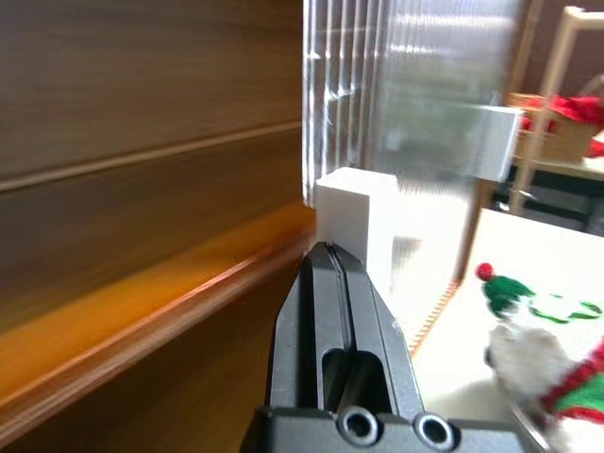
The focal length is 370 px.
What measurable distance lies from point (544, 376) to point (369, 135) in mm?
182

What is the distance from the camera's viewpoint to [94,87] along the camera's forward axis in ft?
0.33

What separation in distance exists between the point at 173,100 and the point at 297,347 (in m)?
0.09

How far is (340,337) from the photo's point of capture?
0.234 ft

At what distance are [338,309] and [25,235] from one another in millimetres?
85

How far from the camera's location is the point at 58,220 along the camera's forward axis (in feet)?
0.34

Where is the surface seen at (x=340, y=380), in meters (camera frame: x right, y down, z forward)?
(0.007, 0.030, 0.072)

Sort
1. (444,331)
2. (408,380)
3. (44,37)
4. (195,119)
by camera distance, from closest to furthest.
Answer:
(408,380), (44,37), (195,119), (444,331)

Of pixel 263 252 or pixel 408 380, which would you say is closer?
pixel 408 380

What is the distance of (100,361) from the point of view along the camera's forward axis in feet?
0.33

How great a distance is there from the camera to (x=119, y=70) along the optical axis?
0.10 metres

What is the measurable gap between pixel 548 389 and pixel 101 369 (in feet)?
0.73

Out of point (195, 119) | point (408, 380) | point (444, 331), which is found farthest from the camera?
point (444, 331)

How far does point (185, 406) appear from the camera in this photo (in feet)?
0.42

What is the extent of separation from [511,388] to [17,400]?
0.787 ft

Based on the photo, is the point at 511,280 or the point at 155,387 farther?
the point at 511,280

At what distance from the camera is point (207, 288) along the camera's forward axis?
0.12 meters

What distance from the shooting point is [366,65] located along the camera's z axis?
0.11 meters

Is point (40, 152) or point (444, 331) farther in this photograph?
point (444, 331)

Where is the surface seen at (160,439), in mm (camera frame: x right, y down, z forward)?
(-48, 72, 125)

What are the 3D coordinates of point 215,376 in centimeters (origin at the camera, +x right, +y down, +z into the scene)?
(-3.1, 5.4, 13.5)

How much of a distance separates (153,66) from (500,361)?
24.1 cm

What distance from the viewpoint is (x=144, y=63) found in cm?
10.8
